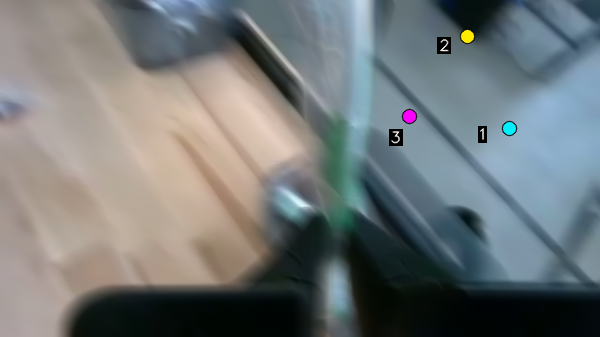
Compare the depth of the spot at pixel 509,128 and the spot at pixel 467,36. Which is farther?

Looks like the spot at pixel 467,36.

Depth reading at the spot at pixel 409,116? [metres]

Roughly 1.76 m.

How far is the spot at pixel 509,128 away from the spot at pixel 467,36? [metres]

I get 0.91 m.

